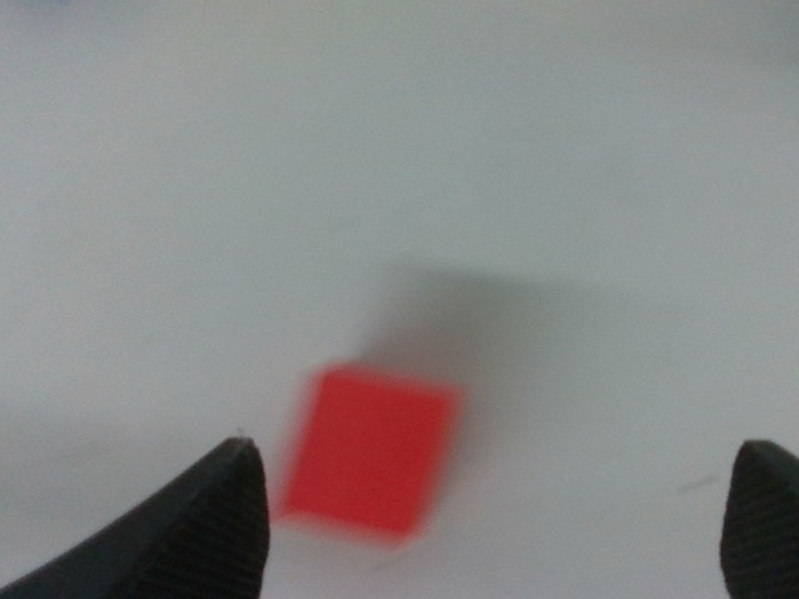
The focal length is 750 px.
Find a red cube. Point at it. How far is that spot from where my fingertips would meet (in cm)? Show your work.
Where the fingertips would meet: at (495, 498), depth ≈ 11.9 cm
Red cube: at (365, 468), depth ≈ 23.3 cm
Ahead = object depth - fingertip depth = 23.3 - 11.9 = 11.4 cm
Right of the fingertips ≈ -3.4 cm
Down from the fingertips ≈ 2.1 cm
Distance = sqrt(ahead^2 + right^2 + down^2) = sqrt(11.4^2 + (-3.4)^2 + 2.1^2) = 12.1 cm
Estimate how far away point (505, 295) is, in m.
0.310
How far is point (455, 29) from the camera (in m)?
0.321
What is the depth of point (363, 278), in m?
0.311
